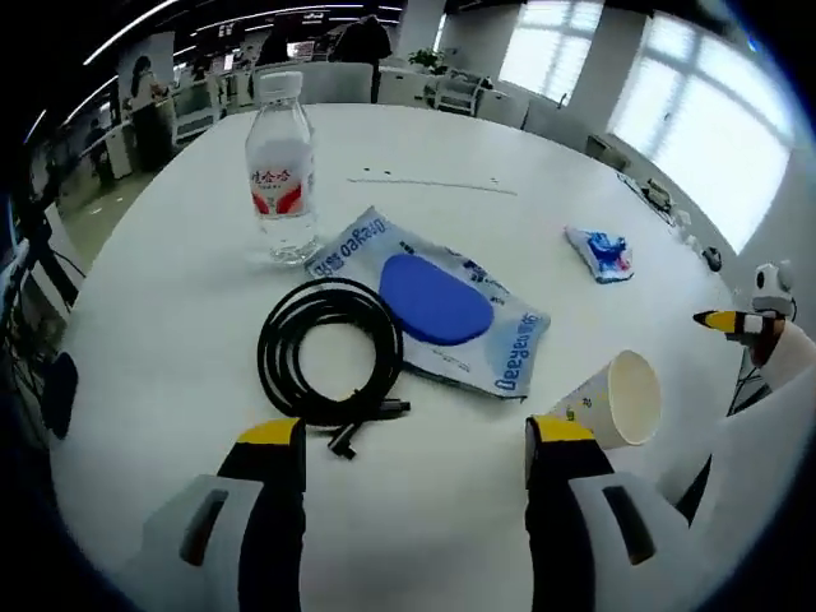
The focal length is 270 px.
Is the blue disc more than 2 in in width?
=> yes
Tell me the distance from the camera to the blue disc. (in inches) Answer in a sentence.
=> From the viewpoint of this photo, the blue disc is 8.9 in away.
